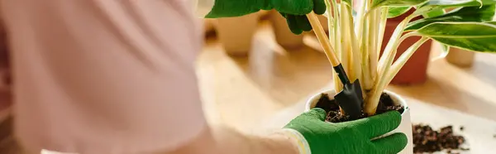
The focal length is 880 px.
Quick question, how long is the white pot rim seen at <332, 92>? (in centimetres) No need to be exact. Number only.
16
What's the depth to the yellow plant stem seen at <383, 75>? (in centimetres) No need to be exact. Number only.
140
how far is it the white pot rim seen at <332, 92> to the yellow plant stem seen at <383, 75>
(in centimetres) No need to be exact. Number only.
10
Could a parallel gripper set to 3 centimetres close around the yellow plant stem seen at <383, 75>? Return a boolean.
true
